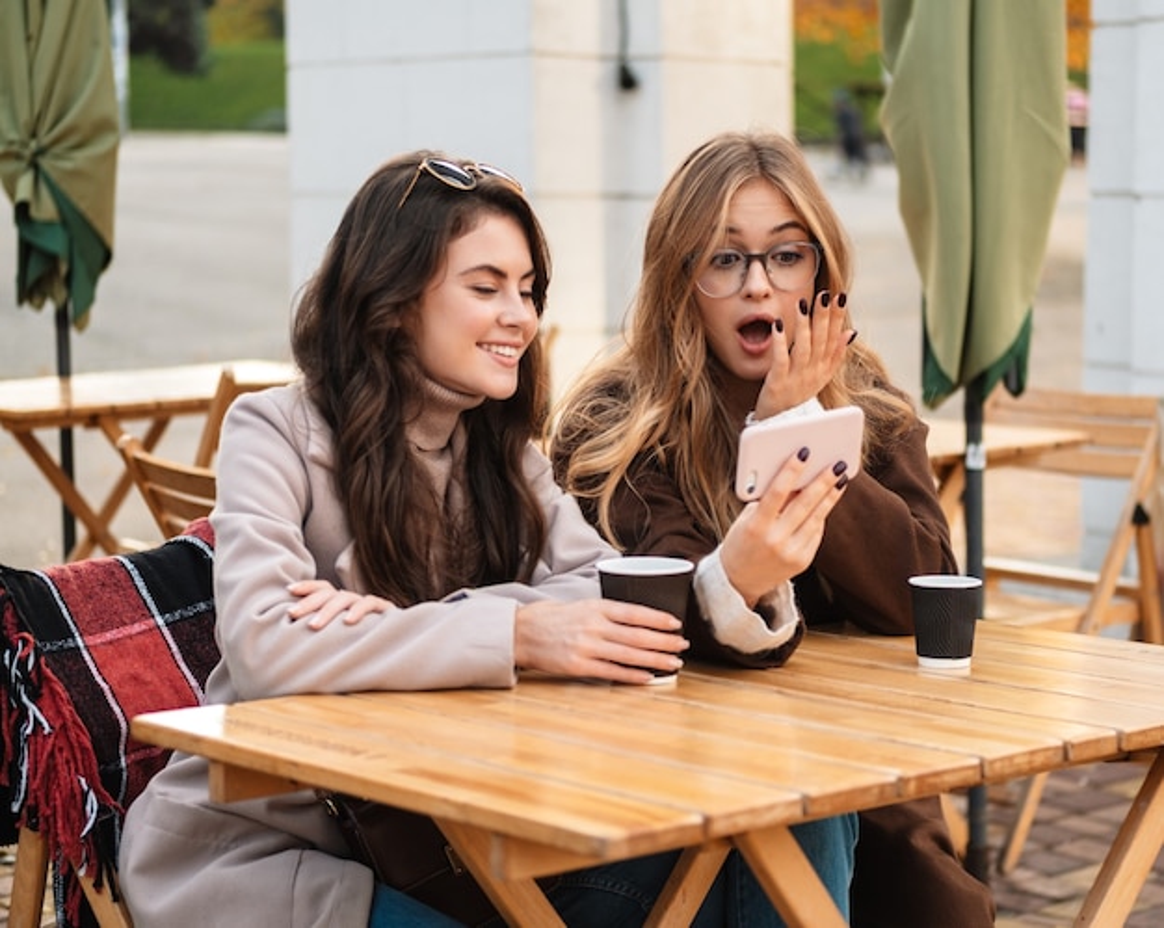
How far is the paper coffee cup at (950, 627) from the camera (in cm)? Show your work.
Edge pixels: (945, 575), (945, 669)
Actual size ≈ 12.9 cm
Size in pixels = 669 - 575 = 94 px
Focal length ≈ 2140 px
Distance from the camera = focal length * actual size / size in pixels = 2140 * 12.9 / 94 = 293.7 cm
